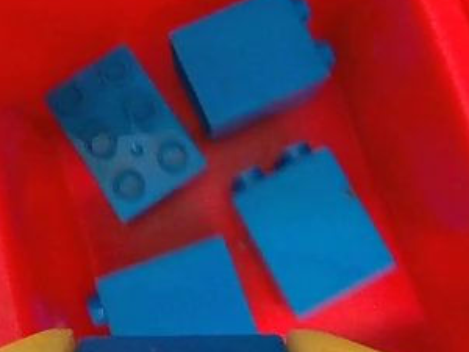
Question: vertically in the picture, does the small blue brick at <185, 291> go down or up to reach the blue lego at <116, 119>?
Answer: up

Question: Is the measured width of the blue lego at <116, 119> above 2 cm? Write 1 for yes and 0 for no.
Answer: 1

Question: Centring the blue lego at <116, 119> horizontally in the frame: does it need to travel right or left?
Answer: right

